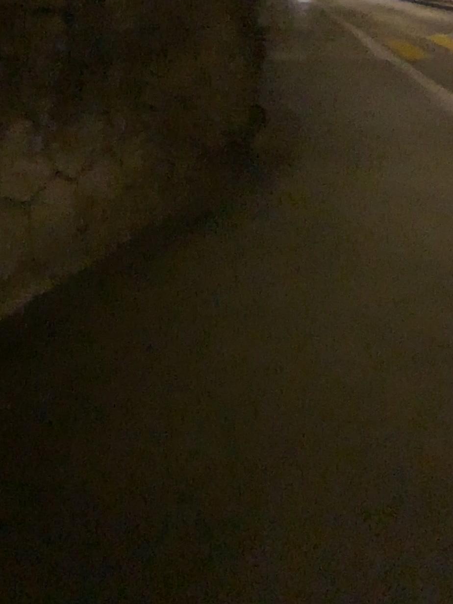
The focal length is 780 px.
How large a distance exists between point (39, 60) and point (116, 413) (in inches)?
60.2

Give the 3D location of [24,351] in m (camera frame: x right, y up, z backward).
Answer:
(-0.78, -0.19, -3.03)

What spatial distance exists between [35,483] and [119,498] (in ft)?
0.84

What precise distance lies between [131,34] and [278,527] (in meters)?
2.73

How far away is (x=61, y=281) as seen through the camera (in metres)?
3.66

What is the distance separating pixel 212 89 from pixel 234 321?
203 cm

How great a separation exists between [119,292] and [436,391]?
1488mm

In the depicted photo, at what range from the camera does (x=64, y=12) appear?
130 inches

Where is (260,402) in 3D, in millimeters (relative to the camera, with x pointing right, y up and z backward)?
(116, -350, -2752)

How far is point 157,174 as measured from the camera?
4.46m

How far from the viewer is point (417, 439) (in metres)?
2.59

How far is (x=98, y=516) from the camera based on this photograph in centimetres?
217

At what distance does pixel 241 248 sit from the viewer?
4.19 meters

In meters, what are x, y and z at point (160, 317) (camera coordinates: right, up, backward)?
(-0.28, -0.07, -3.36)

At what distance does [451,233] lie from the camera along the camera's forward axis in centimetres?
451

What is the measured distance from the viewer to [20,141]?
3.18 m

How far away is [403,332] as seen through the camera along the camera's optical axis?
329cm

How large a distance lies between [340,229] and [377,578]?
2755 millimetres
